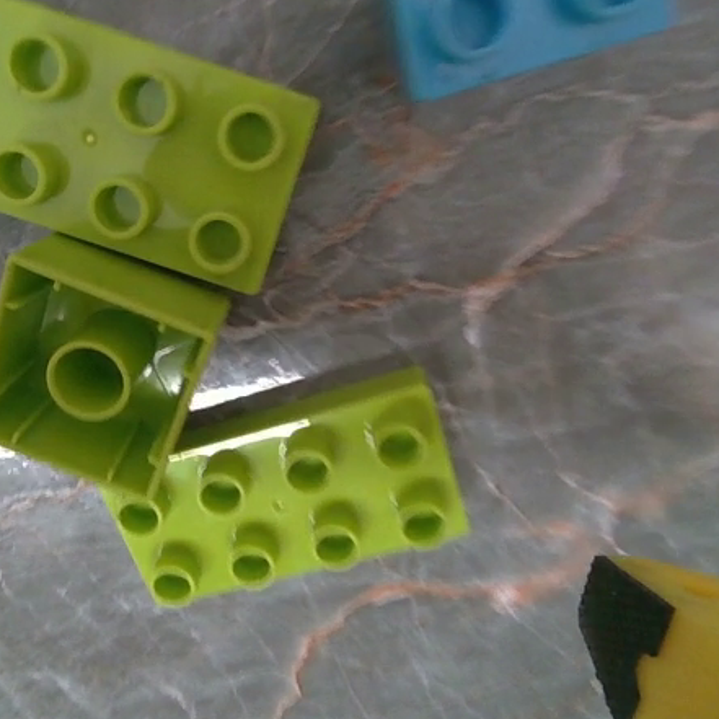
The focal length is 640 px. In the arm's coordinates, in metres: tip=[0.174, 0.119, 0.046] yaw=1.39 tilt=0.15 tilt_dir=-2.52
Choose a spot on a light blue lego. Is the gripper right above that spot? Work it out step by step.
Light blue lego: at (478, 23)
Spot straight below the gripper: (283, 492)
Offset right in the picture: about 0.025 m
Offset up in the picture: about 0.076 m
Picture right, in the arm's axes = (cos(yaw), sin(yaw)) = (cos(1.39), sin(1.39)) = (0.180, 0.984)
Picture up, in the arm's axes = (-sin(yaw), cos(yaw)) = (-0.984, 0.180)
Move = offset right * picture right + offset up * picture up = 0.025 * (0.180, 0.984) + 0.076 * (-0.984, 0.180) = (-0.070, 0.038) m
New position = tip + move = (0.174, 0.119) + (-0.070, 0.038) = (0.104, 0.157) m
Distance to move = sqrt((-0.070)^2 + 0.038^2) = 0.080 m
Lined up (within 0.02 m)? 0.080 >= 0.02, so no
